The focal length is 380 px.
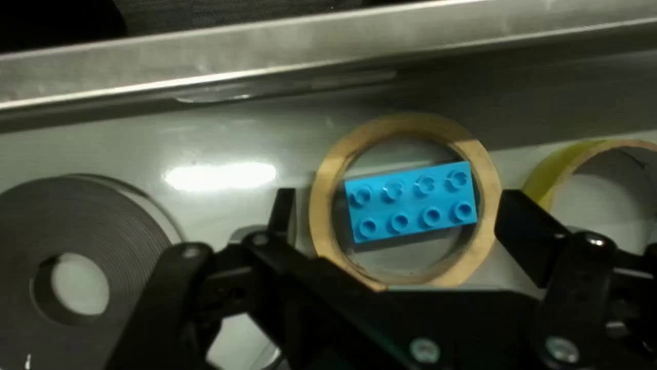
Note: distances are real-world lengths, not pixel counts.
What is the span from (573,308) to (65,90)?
193 millimetres

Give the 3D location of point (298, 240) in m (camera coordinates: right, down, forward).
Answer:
(-0.020, 0.035, 0.243)

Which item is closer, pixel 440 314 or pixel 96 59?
pixel 440 314

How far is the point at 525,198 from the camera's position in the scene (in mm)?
147

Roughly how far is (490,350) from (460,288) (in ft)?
0.580

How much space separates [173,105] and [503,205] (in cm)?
20.0

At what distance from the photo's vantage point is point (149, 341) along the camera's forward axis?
0.076 meters

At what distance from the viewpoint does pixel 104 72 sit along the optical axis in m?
0.159

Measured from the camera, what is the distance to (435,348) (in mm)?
68

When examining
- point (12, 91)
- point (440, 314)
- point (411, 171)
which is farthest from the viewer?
point (411, 171)

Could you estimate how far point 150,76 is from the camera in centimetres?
16.0

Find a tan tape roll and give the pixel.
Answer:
(324,205)

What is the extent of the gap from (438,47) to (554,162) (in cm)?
12.0

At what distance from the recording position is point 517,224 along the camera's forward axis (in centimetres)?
14.6

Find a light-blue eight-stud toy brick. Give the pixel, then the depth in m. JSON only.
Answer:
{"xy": [412, 201], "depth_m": 0.226}

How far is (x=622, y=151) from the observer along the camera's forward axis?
0.236 metres

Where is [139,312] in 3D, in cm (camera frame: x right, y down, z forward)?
(-4.2, 2.8, 8.4)

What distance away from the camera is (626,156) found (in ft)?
0.794

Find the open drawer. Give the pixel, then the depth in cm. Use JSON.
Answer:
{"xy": [308, 52], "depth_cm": 16.2}

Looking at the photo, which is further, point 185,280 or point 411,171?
point 411,171
